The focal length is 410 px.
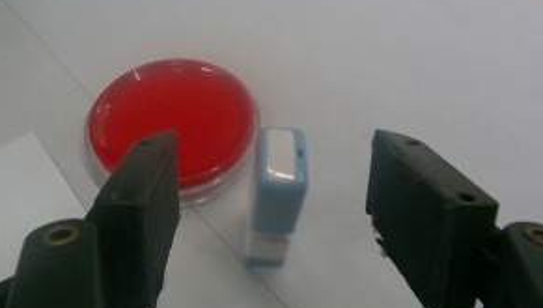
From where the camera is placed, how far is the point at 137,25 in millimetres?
241

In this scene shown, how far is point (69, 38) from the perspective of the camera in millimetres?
230

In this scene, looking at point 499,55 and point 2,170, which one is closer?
point 2,170

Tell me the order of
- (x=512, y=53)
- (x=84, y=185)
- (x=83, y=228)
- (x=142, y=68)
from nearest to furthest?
(x=83, y=228)
(x=84, y=185)
(x=142, y=68)
(x=512, y=53)

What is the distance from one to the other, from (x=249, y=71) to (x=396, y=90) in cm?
8.0

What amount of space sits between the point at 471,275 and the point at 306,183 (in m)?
0.050

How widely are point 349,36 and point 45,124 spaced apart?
0.178 m

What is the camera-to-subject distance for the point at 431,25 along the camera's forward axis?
0.846ft

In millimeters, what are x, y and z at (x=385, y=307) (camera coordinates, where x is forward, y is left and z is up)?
(156, -42, -57)

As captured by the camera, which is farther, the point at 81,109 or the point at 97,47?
the point at 97,47

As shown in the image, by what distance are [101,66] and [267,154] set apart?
0.479 feet

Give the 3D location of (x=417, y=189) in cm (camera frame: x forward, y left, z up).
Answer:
(8.2, -2.8, -0.7)

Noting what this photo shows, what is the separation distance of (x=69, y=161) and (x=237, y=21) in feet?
0.430

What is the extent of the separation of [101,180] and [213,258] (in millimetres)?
63

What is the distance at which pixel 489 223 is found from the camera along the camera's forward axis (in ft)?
0.240

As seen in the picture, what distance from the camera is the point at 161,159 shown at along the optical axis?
0.084m

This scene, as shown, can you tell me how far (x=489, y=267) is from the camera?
0.073 meters

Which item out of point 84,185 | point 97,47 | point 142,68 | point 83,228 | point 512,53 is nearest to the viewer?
point 83,228

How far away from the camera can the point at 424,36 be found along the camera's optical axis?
25.1 centimetres

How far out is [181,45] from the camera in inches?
9.14

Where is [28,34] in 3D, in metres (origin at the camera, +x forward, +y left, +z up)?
(0.230, 0.147, 0.072)

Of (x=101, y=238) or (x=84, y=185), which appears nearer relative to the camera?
(x=101, y=238)

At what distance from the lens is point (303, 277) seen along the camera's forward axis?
6.29 inches
